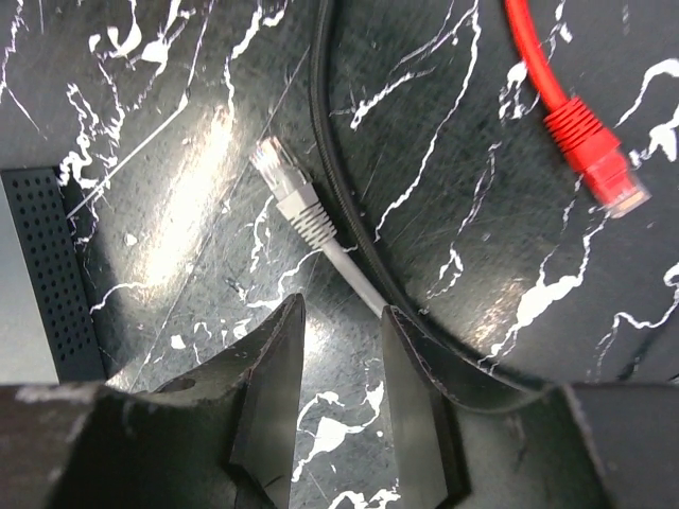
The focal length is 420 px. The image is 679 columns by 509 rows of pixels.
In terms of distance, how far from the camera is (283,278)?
0.171m

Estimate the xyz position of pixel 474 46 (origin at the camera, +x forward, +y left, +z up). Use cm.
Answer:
(14.2, -4.5, 7.4)

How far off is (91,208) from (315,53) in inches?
4.34

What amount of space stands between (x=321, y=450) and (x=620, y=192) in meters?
0.161

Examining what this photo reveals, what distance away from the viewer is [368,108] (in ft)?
0.495

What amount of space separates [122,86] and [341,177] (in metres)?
0.090

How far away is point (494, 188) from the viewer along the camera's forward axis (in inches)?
6.07

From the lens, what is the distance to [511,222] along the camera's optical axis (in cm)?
15.7

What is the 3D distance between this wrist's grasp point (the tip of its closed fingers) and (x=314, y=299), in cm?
2.5

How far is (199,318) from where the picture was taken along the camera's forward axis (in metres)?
0.179

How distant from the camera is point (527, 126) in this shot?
14.8 centimetres

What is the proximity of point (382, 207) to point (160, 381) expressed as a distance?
128 millimetres

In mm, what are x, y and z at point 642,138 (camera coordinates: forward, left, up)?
(145, -106, 43)

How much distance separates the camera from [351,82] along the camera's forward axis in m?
0.149

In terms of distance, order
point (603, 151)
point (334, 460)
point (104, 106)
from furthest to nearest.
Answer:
point (334, 460), point (104, 106), point (603, 151)

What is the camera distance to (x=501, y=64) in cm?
14.3

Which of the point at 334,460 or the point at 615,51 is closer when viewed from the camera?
the point at 615,51

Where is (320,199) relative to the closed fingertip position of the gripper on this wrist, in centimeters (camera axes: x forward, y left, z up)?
(1.2, 0.7, 4.2)

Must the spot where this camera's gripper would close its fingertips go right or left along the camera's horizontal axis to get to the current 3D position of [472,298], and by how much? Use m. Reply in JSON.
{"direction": "right", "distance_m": 0.053}

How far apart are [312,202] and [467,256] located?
6.3cm

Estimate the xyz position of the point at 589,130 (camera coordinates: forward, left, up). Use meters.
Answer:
(0.138, -0.083, 0.043)

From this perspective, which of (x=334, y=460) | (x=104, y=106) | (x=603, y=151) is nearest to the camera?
(x=603, y=151)

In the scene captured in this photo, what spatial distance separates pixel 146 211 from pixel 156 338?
0.057 meters

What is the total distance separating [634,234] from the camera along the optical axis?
0.505 feet

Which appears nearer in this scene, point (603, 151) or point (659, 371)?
point (603, 151)

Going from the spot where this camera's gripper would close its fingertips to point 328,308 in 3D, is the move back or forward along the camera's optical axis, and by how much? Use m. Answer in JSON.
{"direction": "forward", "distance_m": 0.023}
